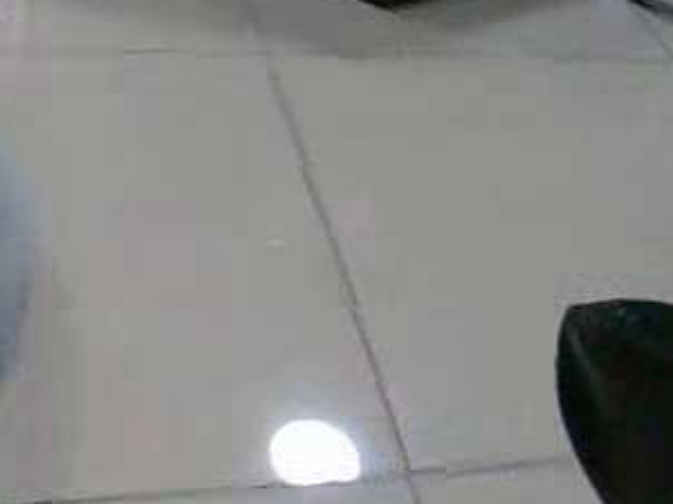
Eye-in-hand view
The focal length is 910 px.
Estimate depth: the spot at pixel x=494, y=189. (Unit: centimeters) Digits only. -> 93.4
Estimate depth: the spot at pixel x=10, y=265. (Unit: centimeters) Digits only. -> 66.8
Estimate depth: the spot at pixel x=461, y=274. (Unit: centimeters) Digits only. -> 85.6
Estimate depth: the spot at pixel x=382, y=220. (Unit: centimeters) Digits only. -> 87.4
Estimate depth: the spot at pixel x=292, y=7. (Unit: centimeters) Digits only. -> 107.0
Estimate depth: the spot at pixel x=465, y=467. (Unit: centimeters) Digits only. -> 72.5
